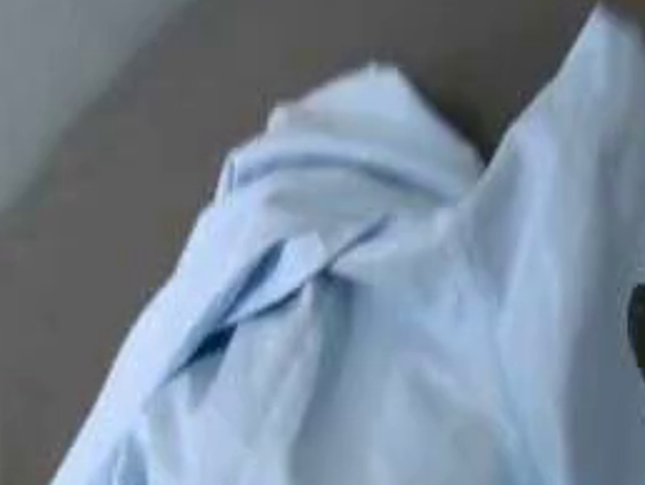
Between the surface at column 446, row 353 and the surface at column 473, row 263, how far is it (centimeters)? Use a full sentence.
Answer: Going straight from the surface at column 473, row 263 to the surface at column 446, row 353 covers 2.5 centimeters.
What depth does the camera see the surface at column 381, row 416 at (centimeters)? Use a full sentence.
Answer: The surface at column 381, row 416 appears at a camera distance of 28.4 centimeters.
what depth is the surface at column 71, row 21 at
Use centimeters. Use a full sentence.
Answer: The distance from the camera to the surface at column 71, row 21 is 59.7 centimeters.
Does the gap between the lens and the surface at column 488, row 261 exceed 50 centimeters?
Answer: No.
